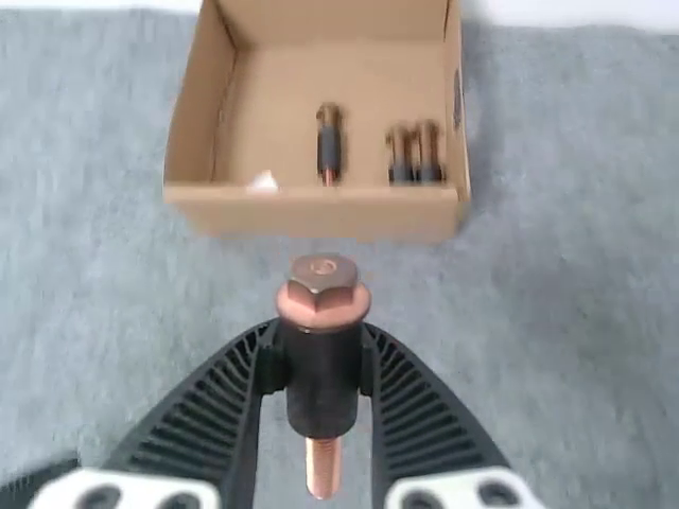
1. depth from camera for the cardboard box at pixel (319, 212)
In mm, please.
309 millimeters.
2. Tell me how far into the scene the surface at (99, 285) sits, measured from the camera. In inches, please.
14.2 inches.
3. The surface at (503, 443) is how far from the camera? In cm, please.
29.1 centimeters.
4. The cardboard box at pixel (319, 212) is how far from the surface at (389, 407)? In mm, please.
221 millimeters.
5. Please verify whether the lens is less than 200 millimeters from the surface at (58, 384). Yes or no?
No.
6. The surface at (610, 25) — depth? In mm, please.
404 millimeters.
